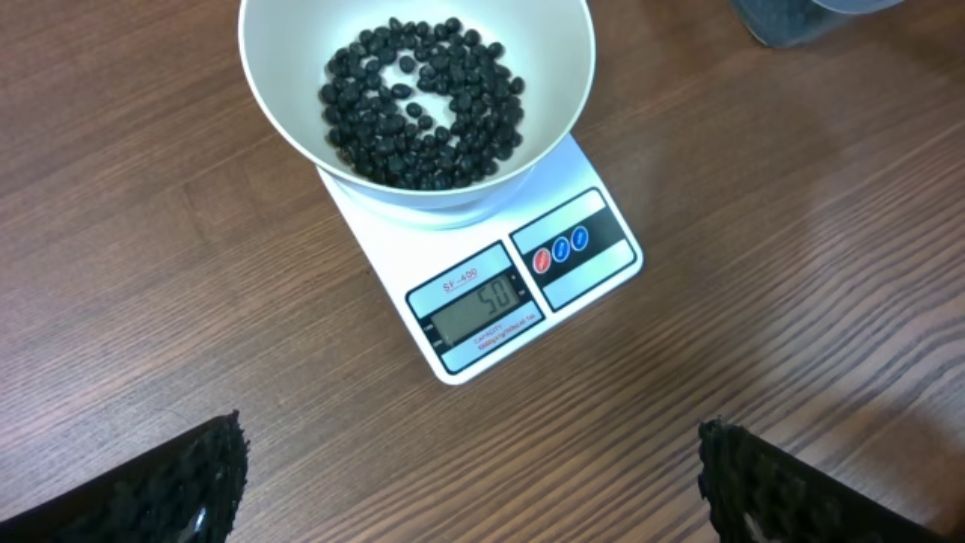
Q: what correction lines the end effector up with the bowl at pixel <293, 30>? horizontal and vertical
(in meters) A rough figure will do.
A: 0.10 left, 0.07 up
Q: How far must the jaws travel forward to reach the level of the scale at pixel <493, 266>? (in meters) A rough figure will do. Leave out the unit.
A: 0.20
Q: How far away along the pointing direction is the bowl at pixel <293, 30> from the gripper fingertips? (in meters) A rough figure will do. Leave out the unit.
A: 0.21
Q: Does the extended centerline of the gripper come within 0.026 m of the scale? Answer yes or no.
A: no
